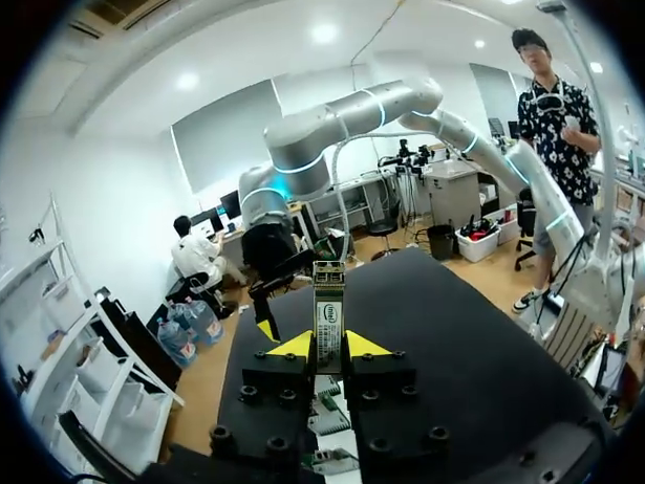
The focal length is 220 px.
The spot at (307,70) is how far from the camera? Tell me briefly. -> About 2.45 m from the camera.
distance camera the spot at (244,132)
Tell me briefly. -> 2.67 m from the camera.
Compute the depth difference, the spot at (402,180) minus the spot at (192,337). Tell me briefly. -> 0.87 m.
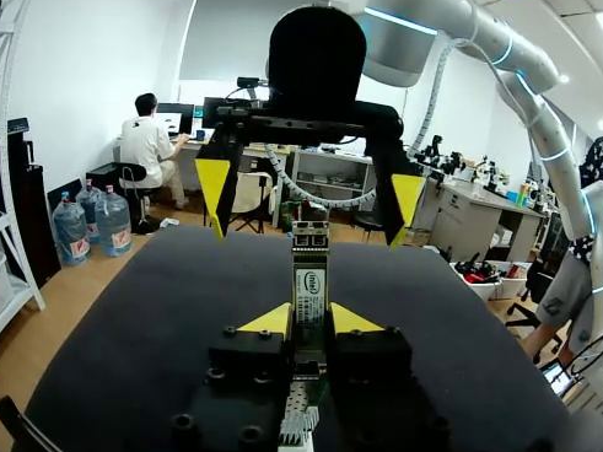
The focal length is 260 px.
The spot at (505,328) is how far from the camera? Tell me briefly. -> About 0.34 m from the camera.
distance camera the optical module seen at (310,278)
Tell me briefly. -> 0.11 m from the camera.
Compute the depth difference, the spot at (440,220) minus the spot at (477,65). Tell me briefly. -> -0.40 m.
